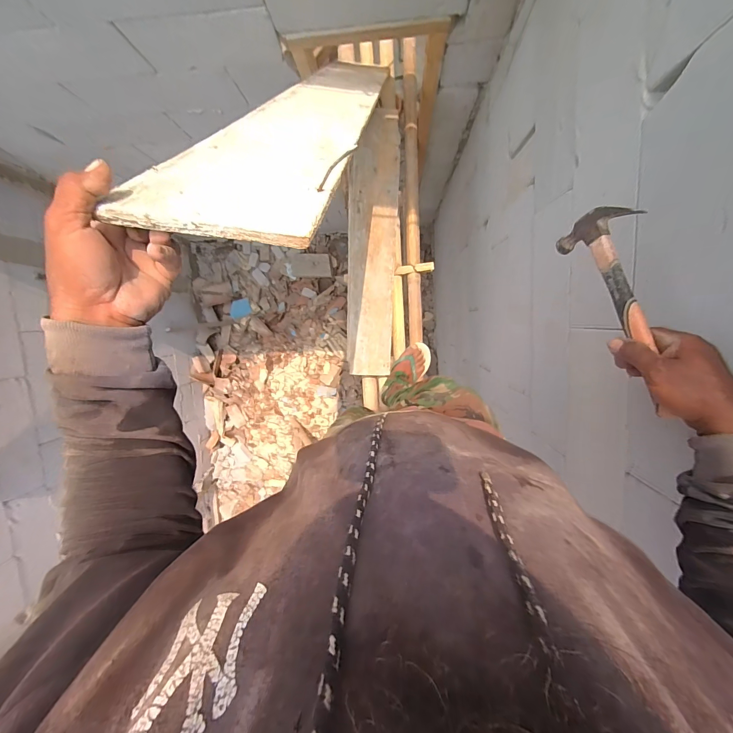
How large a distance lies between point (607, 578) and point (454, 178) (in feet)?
7.099

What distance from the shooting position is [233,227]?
292 mm

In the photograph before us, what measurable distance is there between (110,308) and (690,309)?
690 millimetres

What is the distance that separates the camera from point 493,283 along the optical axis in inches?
52.65

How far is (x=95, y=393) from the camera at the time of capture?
294 mm

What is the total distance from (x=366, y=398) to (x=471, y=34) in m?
1.264

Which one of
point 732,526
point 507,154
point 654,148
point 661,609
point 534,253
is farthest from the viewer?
point 507,154

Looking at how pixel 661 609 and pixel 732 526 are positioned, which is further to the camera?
pixel 732 526

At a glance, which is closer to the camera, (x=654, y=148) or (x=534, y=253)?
(x=654, y=148)

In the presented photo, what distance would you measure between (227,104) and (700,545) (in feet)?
5.851

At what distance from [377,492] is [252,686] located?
0.462 feet

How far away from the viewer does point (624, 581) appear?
0.691 ft

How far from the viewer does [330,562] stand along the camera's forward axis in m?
0.204

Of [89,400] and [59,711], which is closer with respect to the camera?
[59,711]

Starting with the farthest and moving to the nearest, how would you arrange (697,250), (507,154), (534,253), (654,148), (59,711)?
1. (507,154)
2. (534,253)
3. (654,148)
4. (697,250)
5. (59,711)

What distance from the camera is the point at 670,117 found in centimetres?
46.9

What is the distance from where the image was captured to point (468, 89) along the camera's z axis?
129.2cm

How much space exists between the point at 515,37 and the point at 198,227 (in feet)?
4.160

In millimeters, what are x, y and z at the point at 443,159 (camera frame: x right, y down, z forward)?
(424, -1147, 1855)

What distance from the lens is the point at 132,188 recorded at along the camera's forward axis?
32.8cm

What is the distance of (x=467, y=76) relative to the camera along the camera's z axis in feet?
4.002

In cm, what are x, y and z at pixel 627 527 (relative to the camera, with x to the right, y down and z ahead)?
(45.7, 28.3, 58.6)

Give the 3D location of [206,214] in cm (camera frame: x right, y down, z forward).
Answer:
(-14.3, -13.6, 30.0)
